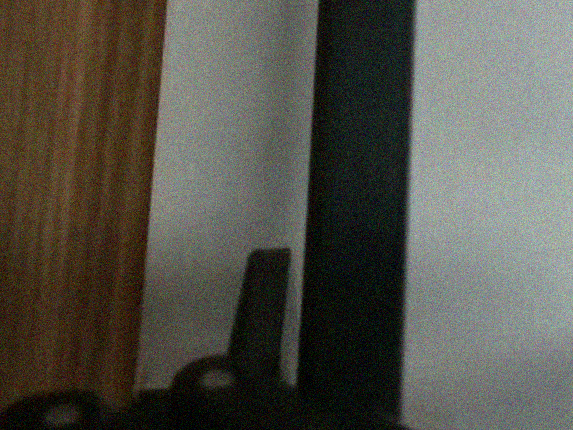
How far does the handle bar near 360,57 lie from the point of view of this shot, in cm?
16.9cm

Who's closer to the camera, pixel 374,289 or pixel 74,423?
pixel 74,423

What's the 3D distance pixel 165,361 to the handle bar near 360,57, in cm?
9.0cm

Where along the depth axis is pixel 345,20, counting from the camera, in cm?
17.0cm

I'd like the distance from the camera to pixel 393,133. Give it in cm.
16.8cm

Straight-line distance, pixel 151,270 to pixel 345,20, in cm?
8.6cm

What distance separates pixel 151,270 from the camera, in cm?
23.8cm

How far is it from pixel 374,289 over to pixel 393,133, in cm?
2.3cm

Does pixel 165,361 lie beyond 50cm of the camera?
no

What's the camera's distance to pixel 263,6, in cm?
24.4cm

